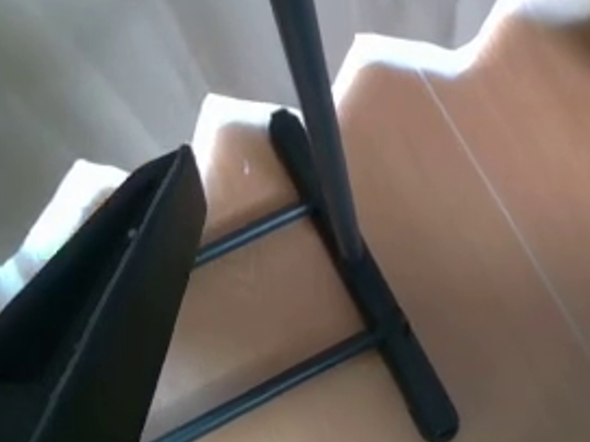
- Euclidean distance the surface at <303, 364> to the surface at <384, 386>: 3.3 in.
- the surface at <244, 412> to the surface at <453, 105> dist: 16.4 in.
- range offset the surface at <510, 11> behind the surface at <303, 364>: 5.2 in.
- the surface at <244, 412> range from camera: 28.6 in.
